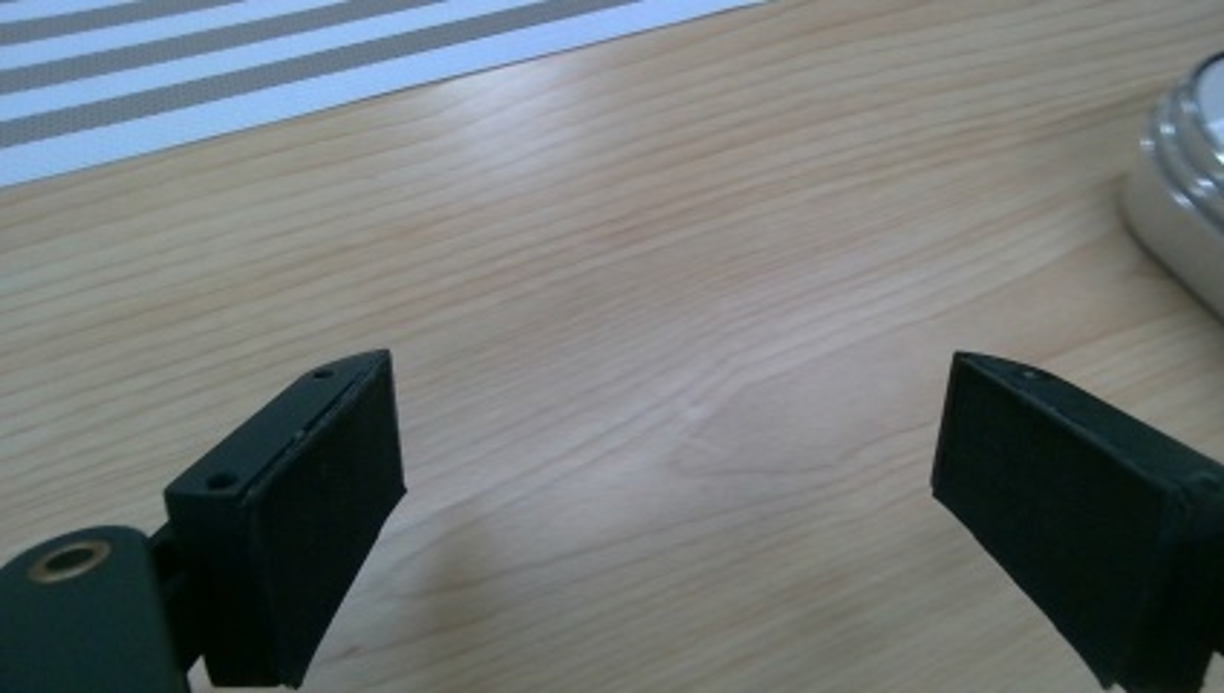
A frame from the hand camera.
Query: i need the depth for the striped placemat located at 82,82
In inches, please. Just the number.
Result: 6.9
